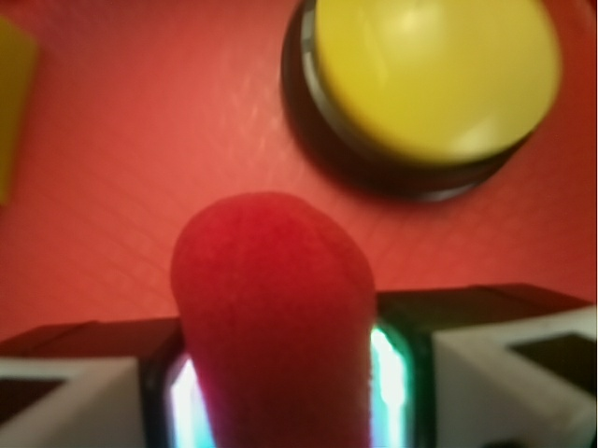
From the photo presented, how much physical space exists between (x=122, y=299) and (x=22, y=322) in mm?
42

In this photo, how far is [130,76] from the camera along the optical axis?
4.31 inches

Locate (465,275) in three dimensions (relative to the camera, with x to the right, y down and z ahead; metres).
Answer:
(0.065, 0.017, 0.108)

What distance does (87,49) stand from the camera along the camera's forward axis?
0.11m

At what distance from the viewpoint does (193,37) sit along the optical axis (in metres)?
0.11

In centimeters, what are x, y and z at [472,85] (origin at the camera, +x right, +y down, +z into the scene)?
(4.9, -3.7, 7.6)

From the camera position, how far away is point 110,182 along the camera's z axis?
0.358ft

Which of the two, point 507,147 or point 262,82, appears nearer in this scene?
point 507,147

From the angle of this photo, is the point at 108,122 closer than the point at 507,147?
No

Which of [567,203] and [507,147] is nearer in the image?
[507,147]

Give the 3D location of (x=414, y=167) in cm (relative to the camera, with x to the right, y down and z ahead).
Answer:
(3.6, -1.7, 8.4)

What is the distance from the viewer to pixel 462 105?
7.6cm

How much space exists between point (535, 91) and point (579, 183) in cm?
6.2

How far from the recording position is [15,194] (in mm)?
109

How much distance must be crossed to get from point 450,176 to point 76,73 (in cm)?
13.6

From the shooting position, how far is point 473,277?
0.11 m

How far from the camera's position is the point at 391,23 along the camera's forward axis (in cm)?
7.6

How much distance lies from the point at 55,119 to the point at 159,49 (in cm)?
4.7

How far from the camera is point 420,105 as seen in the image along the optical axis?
0.251ft

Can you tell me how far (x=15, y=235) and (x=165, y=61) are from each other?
0.09m

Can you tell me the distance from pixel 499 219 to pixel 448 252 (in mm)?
23
